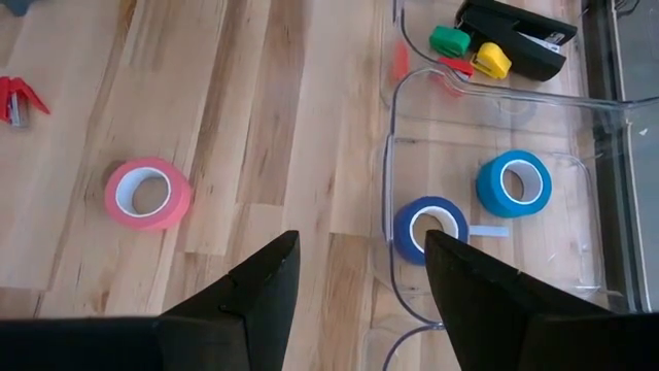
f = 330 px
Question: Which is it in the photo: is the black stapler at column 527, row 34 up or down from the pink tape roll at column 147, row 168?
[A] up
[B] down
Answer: [A] up

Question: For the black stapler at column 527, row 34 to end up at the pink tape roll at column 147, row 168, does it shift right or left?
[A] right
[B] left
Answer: [B] left

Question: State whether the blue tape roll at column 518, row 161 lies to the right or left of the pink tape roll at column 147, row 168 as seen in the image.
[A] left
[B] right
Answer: [B] right

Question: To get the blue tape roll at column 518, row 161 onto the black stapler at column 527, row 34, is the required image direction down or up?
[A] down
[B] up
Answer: [B] up

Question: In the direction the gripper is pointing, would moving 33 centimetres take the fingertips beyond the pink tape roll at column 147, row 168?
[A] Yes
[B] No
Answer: [A] Yes

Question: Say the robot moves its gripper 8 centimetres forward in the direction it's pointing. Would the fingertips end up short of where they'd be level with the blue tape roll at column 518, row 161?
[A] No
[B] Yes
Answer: [B] Yes

